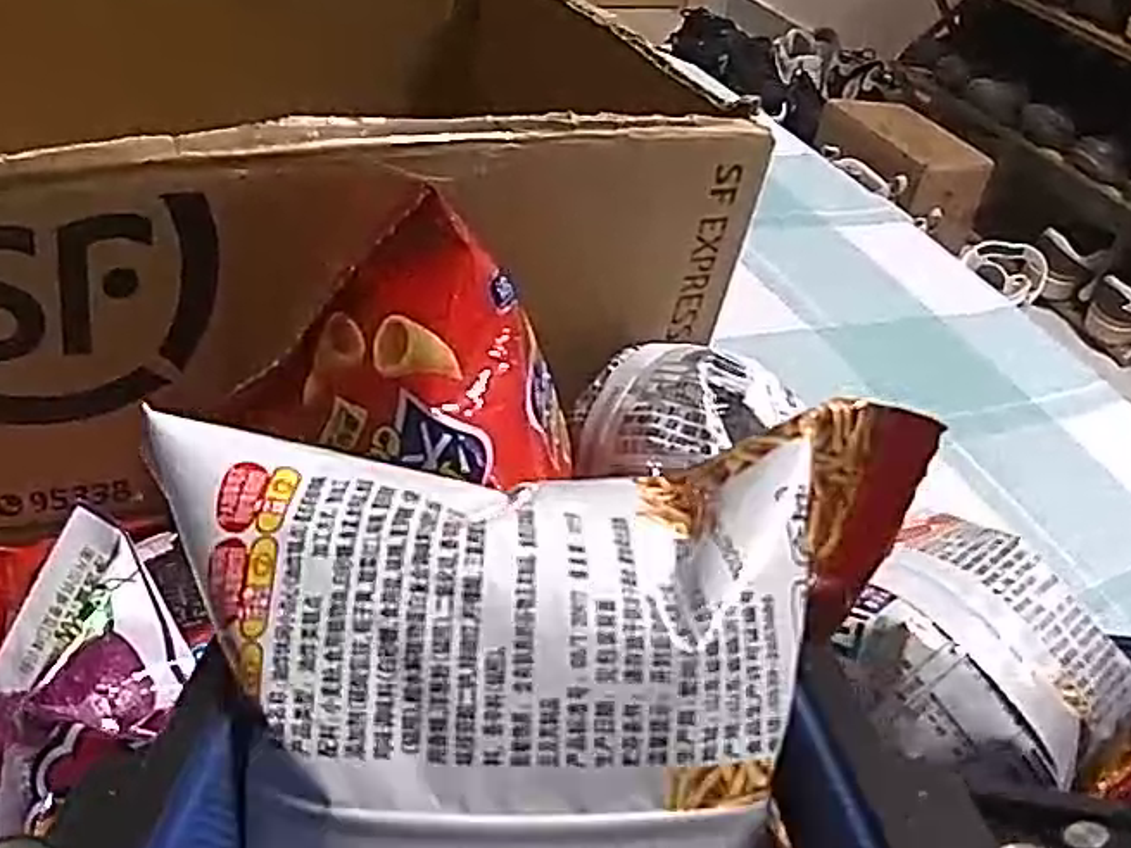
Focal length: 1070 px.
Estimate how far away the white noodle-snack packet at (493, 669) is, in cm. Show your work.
True span ≈ 5.4 cm
Edges: (231, 659), (793, 681)
Span in the image = √((793 − 231)² + (681 − 659)²) = 562 px
Depth = focal length × true span ÷ span in the image = 1070 × 5.4 ÷ 562 = 10.3 cm
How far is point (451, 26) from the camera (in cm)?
46.8
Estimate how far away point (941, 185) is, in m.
1.93
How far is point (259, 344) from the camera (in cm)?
29.1
